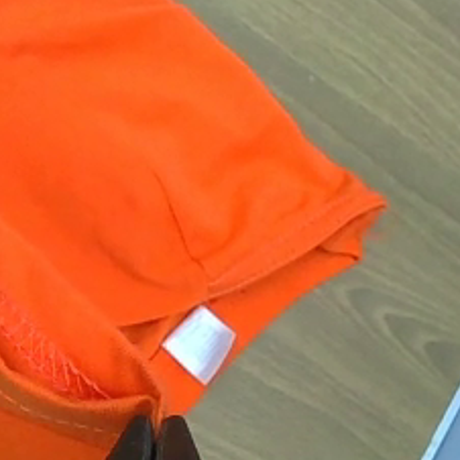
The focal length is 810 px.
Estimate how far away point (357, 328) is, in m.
0.388
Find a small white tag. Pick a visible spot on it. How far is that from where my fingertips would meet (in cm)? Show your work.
Where the fingertips would meet: at (159, 436), depth ≈ 14.9 cm
Small white tag: at (198, 345), depth ≈ 35.0 cm
Forward = object depth - fingertip depth = 35.0 - 14.9 = 20.1 cm
Right of the fingertips ≈ 1.0 cm
Down from the fingertips ≈ -1.4 cm
Total distance = √(forward² + right² + down²) = √(20.1² + 1.0² + (-1.4)²) = 20.2 cm
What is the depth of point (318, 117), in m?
0.375
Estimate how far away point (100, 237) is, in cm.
33.1
